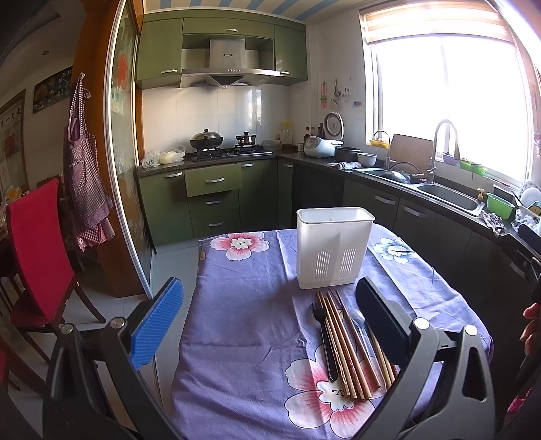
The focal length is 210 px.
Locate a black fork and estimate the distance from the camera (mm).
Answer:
(325, 335), 305 mm

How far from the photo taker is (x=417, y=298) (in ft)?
1.143

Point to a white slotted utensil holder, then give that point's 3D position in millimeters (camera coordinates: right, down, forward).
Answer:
(333, 247), at (119, 47, 369)

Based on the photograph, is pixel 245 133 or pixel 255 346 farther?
pixel 245 133

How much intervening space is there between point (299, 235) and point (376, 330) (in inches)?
12.01

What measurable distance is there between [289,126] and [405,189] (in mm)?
1855

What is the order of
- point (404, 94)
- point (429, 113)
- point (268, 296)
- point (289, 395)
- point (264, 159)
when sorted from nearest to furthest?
point (289, 395) < point (268, 296) < point (429, 113) < point (404, 94) < point (264, 159)

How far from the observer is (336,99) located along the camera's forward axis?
67.21 inches

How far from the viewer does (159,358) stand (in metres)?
0.844

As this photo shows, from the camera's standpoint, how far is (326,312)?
0.348 metres

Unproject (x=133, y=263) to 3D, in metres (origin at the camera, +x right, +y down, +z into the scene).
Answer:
(-0.886, 0.274, 1.126)

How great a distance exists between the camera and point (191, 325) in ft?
1.064

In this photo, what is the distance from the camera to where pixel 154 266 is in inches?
63.52

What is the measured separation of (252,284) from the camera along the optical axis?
1.428ft

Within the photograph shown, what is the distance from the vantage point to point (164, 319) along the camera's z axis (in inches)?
3.30

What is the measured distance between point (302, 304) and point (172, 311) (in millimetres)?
326

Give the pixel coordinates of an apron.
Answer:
[85, 176]

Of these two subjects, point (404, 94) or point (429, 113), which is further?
point (404, 94)

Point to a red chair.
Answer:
[41,250]

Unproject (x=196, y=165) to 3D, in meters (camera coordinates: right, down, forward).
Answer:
(-0.592, -0.459, 1.594)

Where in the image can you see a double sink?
(450,196)

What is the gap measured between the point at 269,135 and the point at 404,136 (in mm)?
1589

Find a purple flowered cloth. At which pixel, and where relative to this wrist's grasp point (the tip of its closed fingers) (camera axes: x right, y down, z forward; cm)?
(243, 322), offset (-4.5, 14.4, 20.9)
